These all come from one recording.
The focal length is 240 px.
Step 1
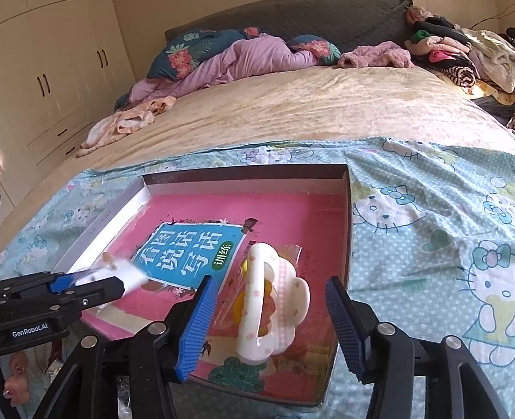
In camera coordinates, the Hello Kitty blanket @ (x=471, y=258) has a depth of 14 cm.
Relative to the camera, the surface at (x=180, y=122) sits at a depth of 72 cm.
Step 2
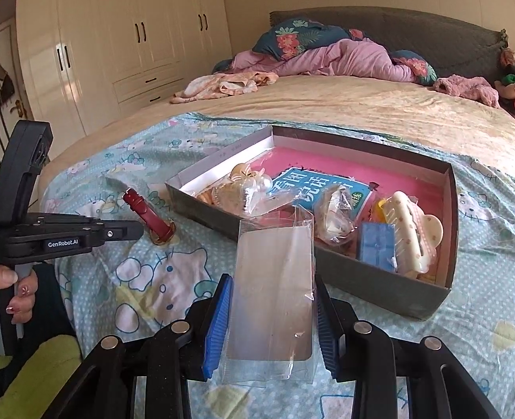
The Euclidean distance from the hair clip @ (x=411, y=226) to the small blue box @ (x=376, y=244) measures 3 cm.
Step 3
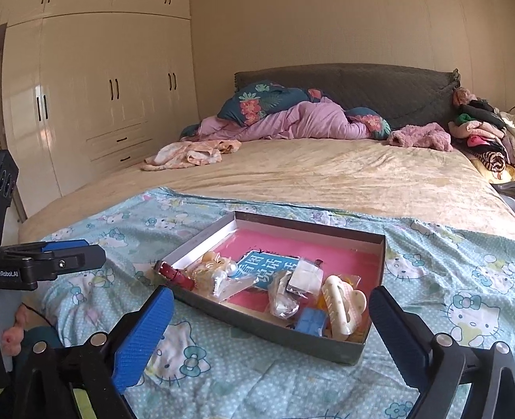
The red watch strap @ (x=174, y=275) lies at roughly 28 cm from the camera.
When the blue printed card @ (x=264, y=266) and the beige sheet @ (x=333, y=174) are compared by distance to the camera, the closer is the blue printed card.
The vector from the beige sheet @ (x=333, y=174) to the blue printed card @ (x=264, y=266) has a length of 52 cm.
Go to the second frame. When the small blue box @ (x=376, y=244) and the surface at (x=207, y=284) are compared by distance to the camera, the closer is the small blue box @ (x=376, y=244).
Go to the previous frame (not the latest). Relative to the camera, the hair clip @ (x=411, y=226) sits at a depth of 16 cm.
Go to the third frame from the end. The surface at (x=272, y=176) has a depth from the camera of 28 cm.
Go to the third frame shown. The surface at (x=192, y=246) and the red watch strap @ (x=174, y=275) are 13 cm apart.
